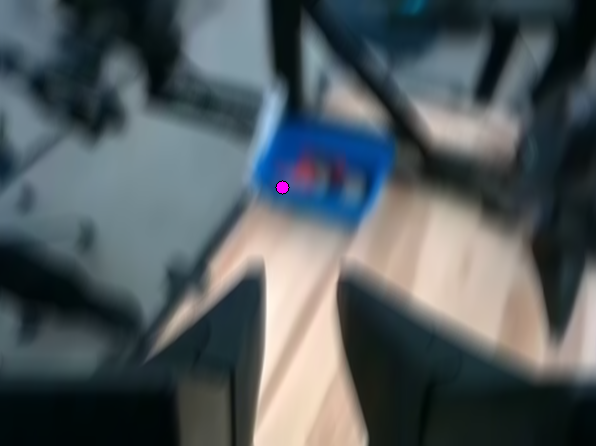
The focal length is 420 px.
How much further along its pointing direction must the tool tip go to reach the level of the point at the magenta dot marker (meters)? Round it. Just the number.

0.41

